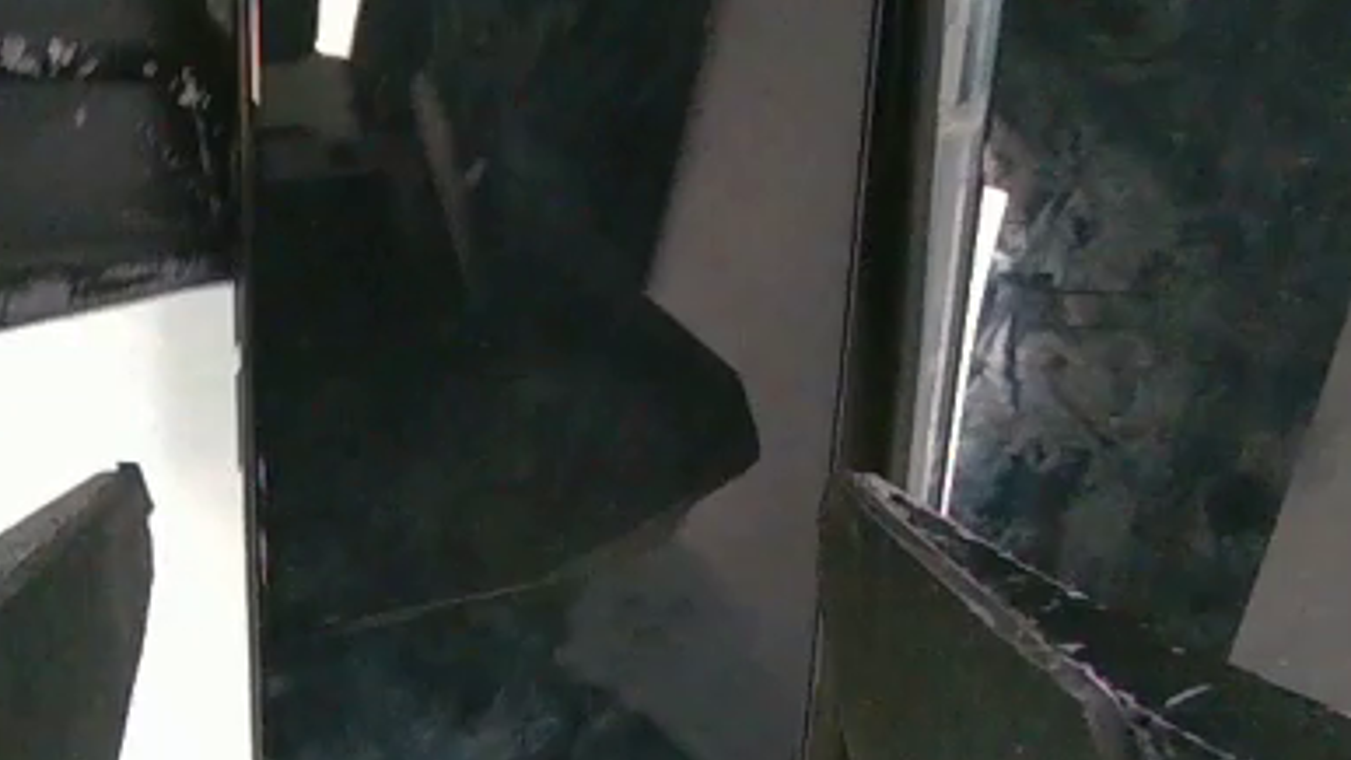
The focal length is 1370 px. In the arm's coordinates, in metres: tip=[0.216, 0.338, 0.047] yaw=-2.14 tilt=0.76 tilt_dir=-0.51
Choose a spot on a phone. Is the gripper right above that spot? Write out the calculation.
Phone: at (551, 313)
Spot straight below the gripper: (491, 485)
Gap right in the picture ≈ 0.007 m
Gap up in the picture ≈ 0.020 m
Picture right, in the arm's axes = (cos(yaw), sin(yaw)) = (cos(-2.14), sin(-2.14)) = (-0.539, -0.842)
Picture up, in the arm's axes = (-sin(yaw), cos(yaw)) = (0.842, -0.539)
Move = gap right × picture right + gap up × picture up = 0.007 × (-0.539, -0.842) + 0.020 × (0.842, -0.539) = (0.013, -0.017) m
Target = tip + move = (0.216, 0.338) + (0.013, -0.017) = (0.229, 0.321) m
Distance to move = √(0.013² + (-0.017)²) = 0.021 m
Lined up (within 0.02 m)? 0.021 ≥ 0.02, so no
